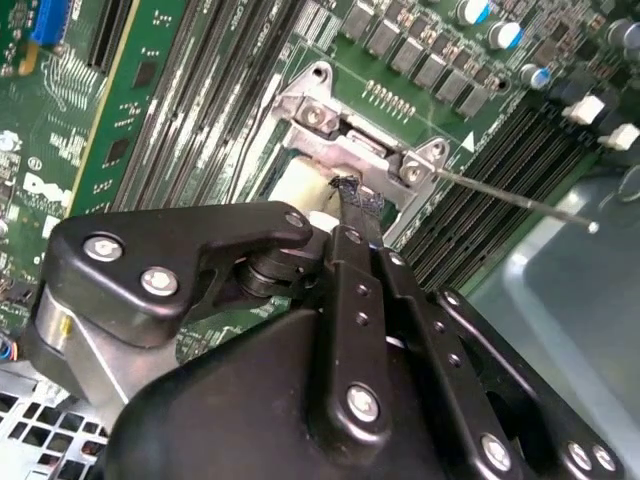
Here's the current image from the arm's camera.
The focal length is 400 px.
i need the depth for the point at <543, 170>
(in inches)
Approximately 6.5 inches.
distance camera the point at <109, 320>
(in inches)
Approximately 2.6 inches.
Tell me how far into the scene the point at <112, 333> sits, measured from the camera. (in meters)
Approximately 0.068 meters.
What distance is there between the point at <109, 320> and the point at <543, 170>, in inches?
Approximately 6.6 inches.
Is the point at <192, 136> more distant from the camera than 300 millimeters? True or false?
False.
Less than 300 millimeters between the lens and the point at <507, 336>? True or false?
True.
